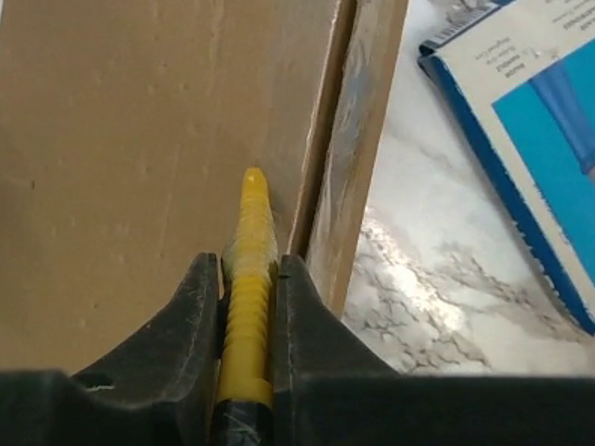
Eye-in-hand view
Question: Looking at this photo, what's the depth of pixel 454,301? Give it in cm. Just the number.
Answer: 36.6

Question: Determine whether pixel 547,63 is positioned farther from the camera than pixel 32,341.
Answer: yes

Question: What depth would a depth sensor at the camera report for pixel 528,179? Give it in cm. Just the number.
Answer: 32.8

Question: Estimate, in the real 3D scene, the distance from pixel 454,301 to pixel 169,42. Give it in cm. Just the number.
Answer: 23.9

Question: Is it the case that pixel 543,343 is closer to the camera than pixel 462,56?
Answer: no

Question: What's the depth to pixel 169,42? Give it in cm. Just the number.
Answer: 21.2

